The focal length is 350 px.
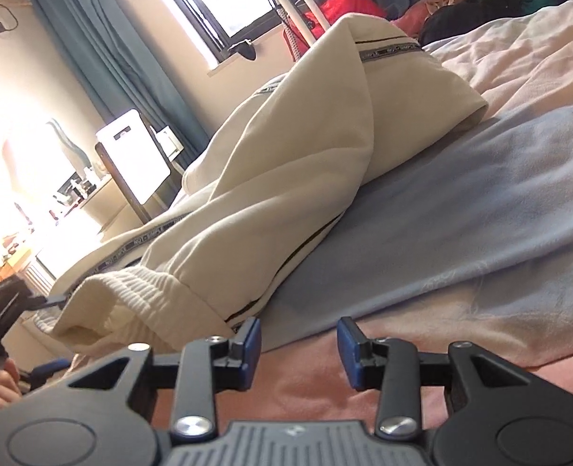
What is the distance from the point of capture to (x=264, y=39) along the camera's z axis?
1596 mm

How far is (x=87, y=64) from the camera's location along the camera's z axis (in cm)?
168.6

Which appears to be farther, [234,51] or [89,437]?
[234,51]

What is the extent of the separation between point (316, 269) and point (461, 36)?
0.525 meters

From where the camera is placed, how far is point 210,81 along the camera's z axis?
1794mm

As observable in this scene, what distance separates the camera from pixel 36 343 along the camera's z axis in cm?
123.3

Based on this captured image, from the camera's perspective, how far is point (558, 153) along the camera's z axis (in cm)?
20.5

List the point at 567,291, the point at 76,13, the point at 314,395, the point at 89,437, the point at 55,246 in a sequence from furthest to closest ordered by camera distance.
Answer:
the point at 76,13, the point at 55,246, the point at 314,395, the point at 567,291, the point at 89,437

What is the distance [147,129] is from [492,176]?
5.174 ft

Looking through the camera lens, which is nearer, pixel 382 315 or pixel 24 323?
pixel 382 315

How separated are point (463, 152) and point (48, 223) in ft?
4.700

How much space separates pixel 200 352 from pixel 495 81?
44.0 cm

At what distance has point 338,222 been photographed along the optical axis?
0.983 ft

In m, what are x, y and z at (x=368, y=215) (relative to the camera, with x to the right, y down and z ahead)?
(0.066, -0.015, 0.282)

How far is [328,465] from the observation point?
47 mm

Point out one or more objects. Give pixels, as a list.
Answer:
- cream sweatpants [291, 175]
- window [221, 0]

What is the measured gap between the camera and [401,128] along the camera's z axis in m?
0.285

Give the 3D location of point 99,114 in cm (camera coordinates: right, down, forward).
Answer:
(-116.7, -74.1, 189.2)
